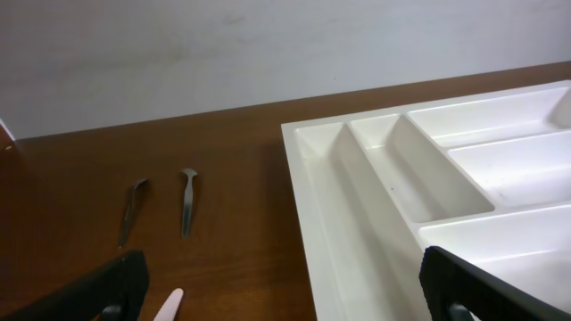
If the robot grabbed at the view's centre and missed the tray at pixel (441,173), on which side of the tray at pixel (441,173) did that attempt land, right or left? left
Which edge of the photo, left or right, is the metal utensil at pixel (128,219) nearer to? left
